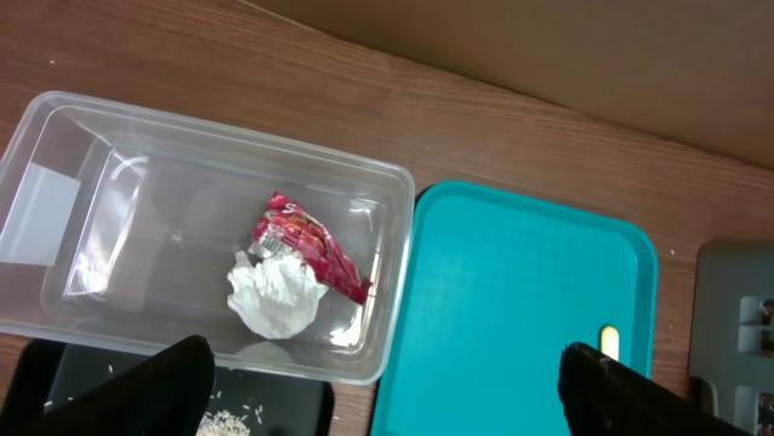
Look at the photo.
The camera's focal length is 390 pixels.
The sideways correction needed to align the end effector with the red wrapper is 102 mm to the left.
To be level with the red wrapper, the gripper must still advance 285 mm.
